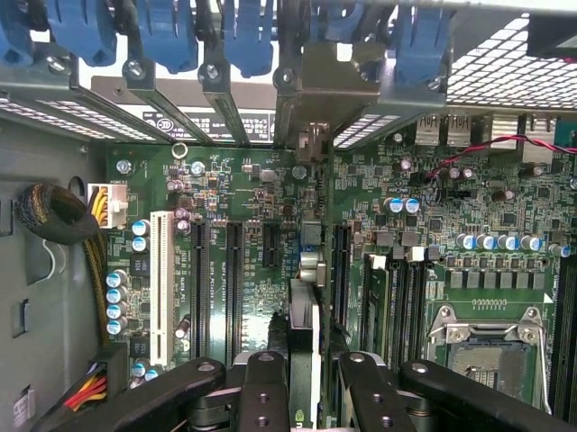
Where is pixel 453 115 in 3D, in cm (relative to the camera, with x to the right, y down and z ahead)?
(8.8, -5.6, 18.8)

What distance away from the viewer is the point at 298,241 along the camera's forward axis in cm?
20.4

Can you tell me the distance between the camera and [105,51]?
0.282 ft

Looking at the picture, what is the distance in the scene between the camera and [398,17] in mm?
84

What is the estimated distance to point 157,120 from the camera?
147 mm

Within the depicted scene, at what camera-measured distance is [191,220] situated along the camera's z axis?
0.202 meters

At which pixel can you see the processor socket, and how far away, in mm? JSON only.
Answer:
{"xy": [492, 347], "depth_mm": 218}

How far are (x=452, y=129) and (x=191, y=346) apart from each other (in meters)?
0.192

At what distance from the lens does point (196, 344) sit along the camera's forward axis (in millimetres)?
208

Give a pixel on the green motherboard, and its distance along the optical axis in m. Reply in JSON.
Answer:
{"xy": [262, 190], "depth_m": 0.206}

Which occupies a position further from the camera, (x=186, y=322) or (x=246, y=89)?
(x=186, y=322)

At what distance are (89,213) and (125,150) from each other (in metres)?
0.049

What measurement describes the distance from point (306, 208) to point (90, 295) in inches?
5.19

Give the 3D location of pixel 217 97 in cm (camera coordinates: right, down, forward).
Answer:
(-2.0, -3.6, 10.3)

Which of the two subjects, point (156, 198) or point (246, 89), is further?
point (156, 198)

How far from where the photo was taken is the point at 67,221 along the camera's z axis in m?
0.151

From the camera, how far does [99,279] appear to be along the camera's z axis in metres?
0.199

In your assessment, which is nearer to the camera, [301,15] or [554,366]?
[301,15]

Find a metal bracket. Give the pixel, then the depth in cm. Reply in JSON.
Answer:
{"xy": [325, 85], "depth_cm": 9.5}

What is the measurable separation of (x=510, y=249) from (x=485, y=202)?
3.1cm

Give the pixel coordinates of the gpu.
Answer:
[305, 316]
